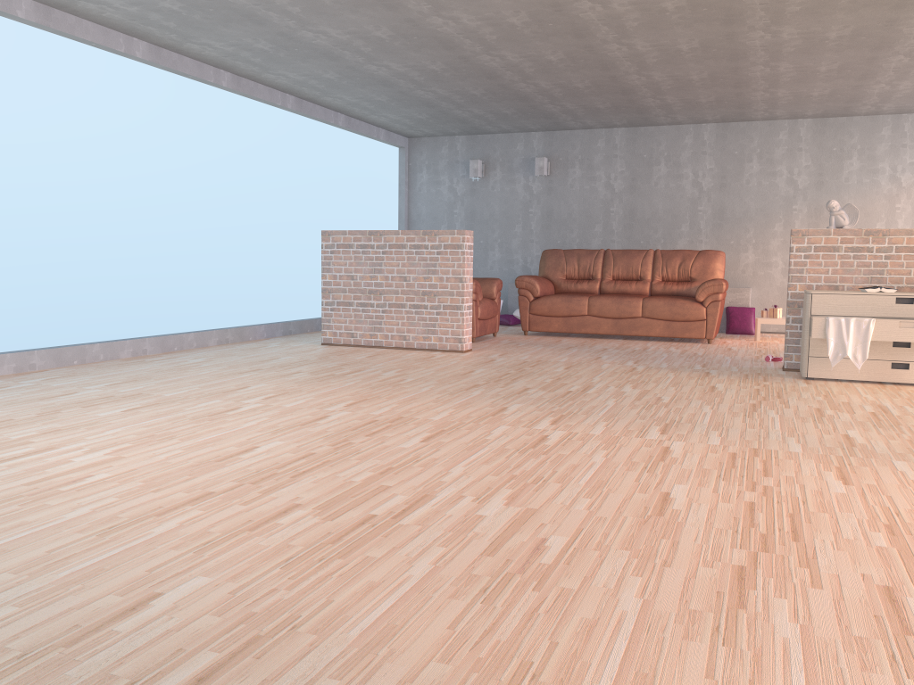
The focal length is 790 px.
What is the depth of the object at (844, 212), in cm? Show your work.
Opposite edges: (826, 209), (858, 209)
True span: about 23.2 cm
Span in pixels = 858 - 826 = 32 px
Distance from the camera = focal length * true span / span in pixels = 790 * 23.2 / 32 = 572.8 cm
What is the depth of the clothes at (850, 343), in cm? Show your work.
Opposite edges: (858, 317), (858, 370)
True span: about 34.7 cm
Span in pixels = 370 - 317 = 53 px
Distance from the camera = focal length * true span / span in pixels = 790 * 34.7 / 53 = 517.2 cm
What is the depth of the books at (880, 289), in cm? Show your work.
Opposite edges: (860, 288), (896, 289)
True span: about 24.9 cm
Span in pixels = sqrt((896 - 860)^2 + (289 - 288)^2) = 36 px
Distance from the camera = focal length * true span / span in pixels = 790 * 24.9 / 36 = 546.4 cm
